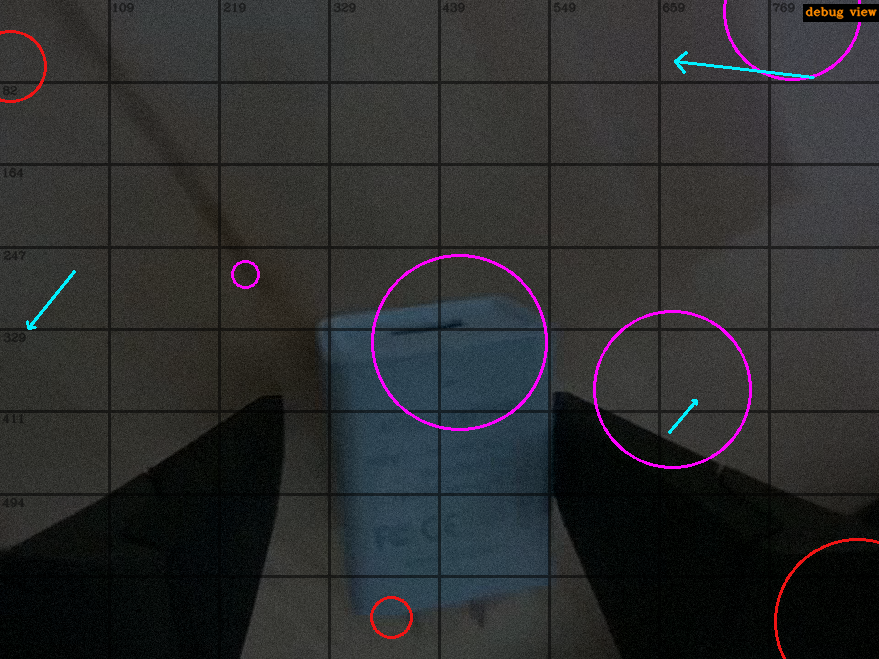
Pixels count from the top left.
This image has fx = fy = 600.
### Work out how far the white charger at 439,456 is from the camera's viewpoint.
Somewhere near 0.088m.

